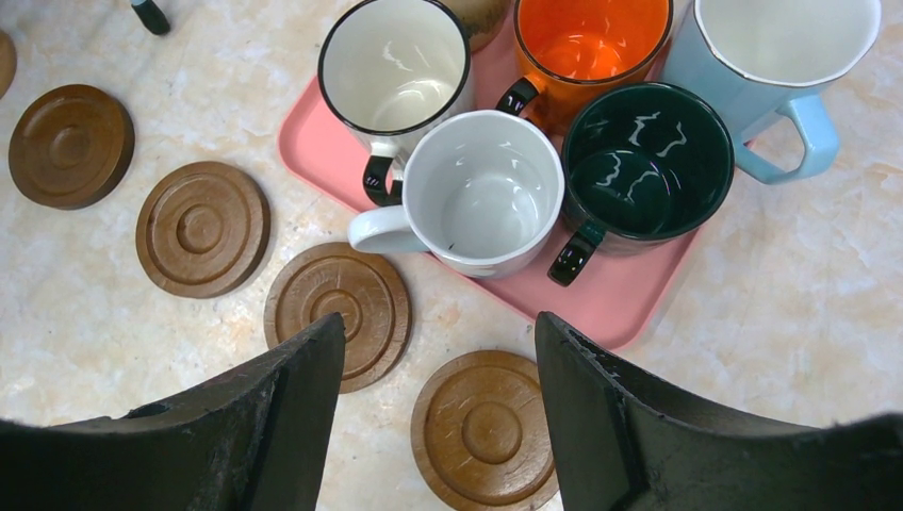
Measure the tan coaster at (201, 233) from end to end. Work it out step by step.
Physical size ≈ 10.8 cm
Opposite edges: (203, 162), (203, 297)
Size in pixels = 297 - 162 = 135 px
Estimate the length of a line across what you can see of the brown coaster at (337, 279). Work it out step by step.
Physical size ≈ 11.0 cm
Opposite edges: (280, 273), (402, 350)
Size in pixels = √((402 - 280)² + (350 - 273)²) = 144 px
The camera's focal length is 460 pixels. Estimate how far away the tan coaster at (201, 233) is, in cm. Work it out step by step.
Depth = focal length × physical size / size in pixels = 460 × 10.8 / 135 = 36.8 cm
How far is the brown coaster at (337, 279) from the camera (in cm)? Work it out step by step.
Depth = focal length × physical size / size in pixels = 460 × 11.0 / 144 = 35.1 cm
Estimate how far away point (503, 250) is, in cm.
32.7
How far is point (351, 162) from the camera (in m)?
0.357
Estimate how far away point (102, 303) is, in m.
0.370
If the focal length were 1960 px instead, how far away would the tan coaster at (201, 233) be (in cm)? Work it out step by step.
Depth = focal length × physical size / size in pixels = 1960 × 10.8 / 135 = 156.8 cm
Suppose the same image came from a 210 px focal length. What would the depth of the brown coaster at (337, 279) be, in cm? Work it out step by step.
Depth = focal length × physical size / size in pixels = 210 × 11.0 / 144 = 16.0 cm
